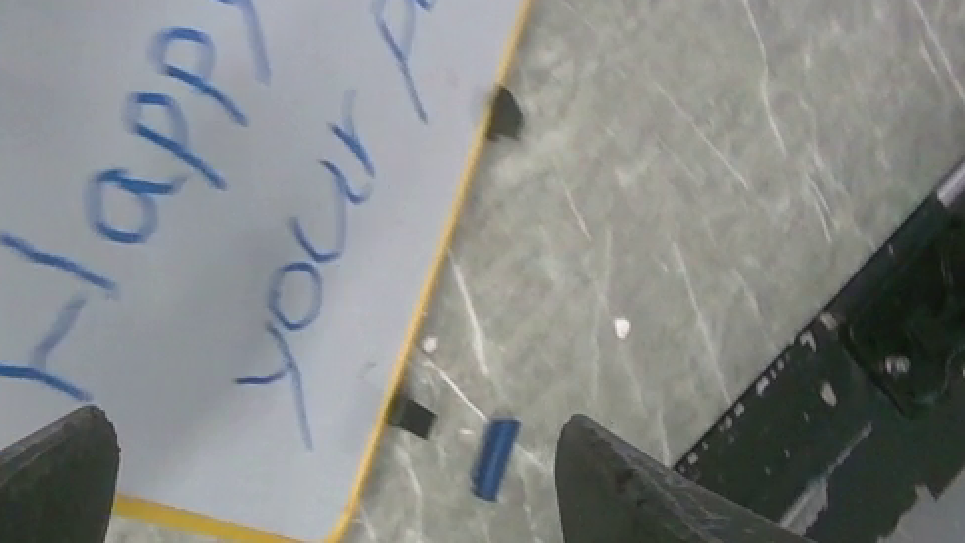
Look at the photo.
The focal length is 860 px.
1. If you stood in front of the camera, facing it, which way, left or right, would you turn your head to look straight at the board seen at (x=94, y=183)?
right
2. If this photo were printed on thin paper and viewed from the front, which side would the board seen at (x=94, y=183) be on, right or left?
left
